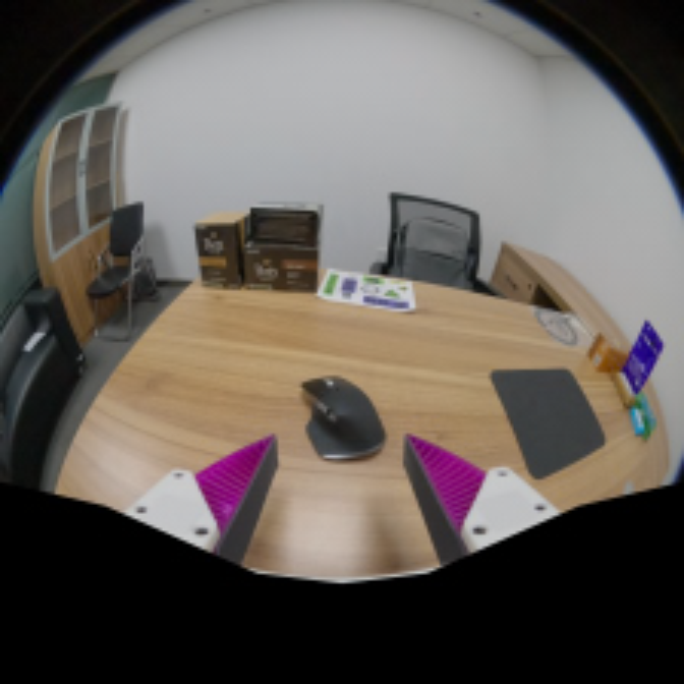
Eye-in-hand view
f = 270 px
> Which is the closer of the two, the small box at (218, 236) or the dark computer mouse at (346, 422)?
The dark computer mouse
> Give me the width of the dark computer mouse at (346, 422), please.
Roughly 7.7 cm
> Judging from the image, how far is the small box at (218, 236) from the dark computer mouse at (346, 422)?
Roughly 41.2 cm
